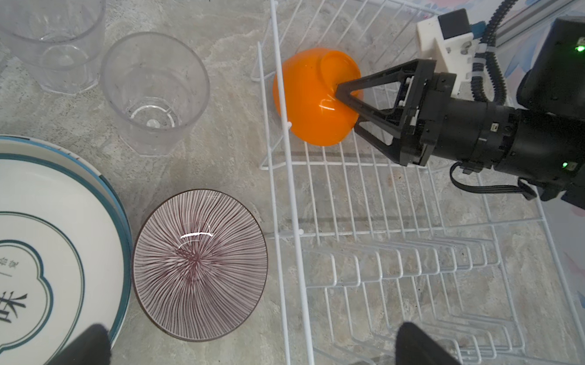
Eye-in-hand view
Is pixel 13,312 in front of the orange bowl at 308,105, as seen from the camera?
Yes
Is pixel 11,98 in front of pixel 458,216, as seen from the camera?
Yes
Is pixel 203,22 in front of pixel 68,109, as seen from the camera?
No
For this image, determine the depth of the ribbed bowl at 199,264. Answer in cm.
Around 28.2 cm
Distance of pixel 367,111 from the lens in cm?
Around 30.2 cm
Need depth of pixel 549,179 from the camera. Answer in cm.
Around 27.6 cm
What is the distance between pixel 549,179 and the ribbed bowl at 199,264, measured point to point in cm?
Around 31.2 cm
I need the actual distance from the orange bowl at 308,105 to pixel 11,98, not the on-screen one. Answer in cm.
Around 29.0 cm
